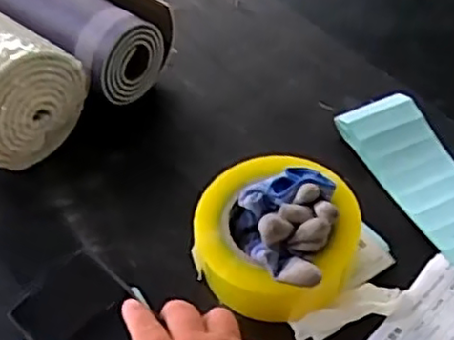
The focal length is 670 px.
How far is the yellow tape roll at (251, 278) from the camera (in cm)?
52.3
